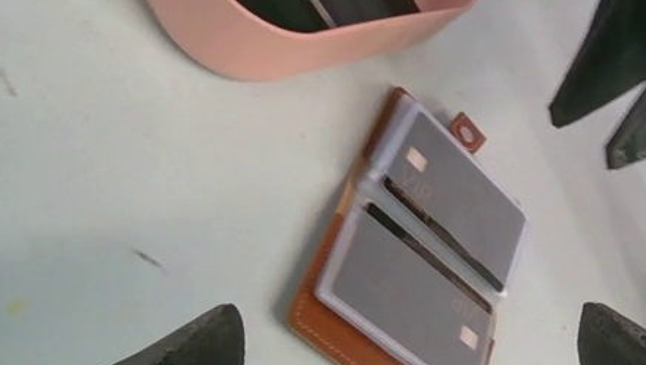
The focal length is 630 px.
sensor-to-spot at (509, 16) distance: 46.7 cm.
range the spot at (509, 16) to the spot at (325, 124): 23.4 cm.
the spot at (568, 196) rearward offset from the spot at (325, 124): 11.6 cm.
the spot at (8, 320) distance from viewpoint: 19.3 cm.
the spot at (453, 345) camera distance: 27.6 cm.
